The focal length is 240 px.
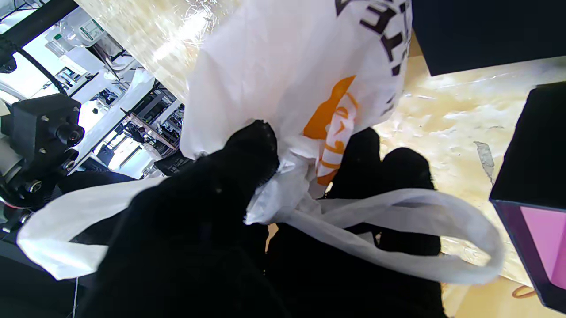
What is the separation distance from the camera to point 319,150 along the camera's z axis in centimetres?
10.7

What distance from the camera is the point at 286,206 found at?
0.338ft

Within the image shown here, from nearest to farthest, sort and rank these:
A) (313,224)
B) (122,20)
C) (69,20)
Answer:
1. (313,224)
2. (122,20)
3. (69,20)

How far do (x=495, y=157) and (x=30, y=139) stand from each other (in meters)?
0.349

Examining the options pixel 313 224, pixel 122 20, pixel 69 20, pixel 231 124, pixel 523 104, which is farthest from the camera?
pixel 69 20

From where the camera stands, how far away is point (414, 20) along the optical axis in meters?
0.118

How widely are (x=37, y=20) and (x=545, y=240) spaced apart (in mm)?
858

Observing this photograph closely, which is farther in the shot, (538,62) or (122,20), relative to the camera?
(122,20)

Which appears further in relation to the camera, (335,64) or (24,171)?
(24,171)

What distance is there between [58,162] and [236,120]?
0.193m

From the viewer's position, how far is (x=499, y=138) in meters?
0.170

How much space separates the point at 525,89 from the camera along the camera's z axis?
5.32 inches

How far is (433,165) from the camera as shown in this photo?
0.785 ft

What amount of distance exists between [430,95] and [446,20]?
0.257 ft

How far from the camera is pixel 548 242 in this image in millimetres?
156

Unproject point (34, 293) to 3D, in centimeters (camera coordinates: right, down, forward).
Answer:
(-341.6, 180.6, 327.5)

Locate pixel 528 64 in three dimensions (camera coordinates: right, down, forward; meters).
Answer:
(0.131, -0.052, 0.125)

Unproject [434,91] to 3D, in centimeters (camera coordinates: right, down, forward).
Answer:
(11.1, -5.2, 17.3)

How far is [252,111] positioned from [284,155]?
0.026m

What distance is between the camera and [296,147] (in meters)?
0.107

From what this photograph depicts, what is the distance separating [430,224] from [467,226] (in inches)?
0.46

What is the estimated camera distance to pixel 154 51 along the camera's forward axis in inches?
18.48

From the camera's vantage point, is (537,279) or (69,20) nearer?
(537,279)
